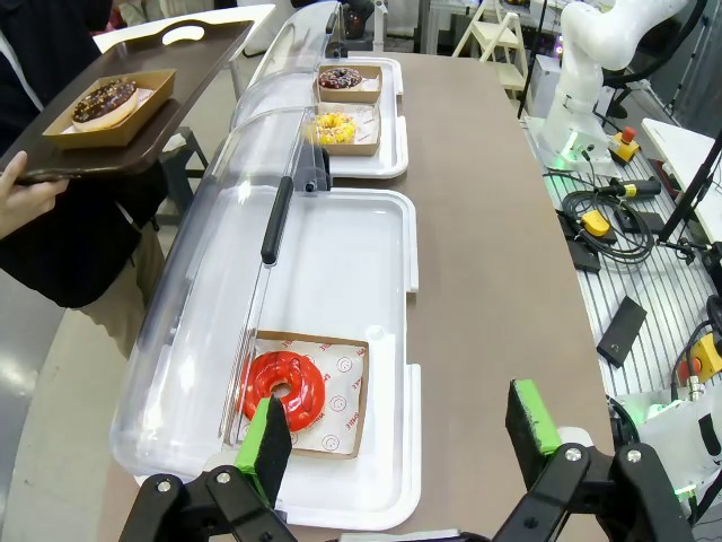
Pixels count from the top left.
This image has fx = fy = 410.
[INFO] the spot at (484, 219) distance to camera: 0.609 m
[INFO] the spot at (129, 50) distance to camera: 0.534 m
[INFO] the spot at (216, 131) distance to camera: 2.281 m
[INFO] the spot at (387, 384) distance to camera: 0.443 m
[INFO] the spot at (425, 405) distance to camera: 0.436 m
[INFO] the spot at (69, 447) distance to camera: 1.171 m
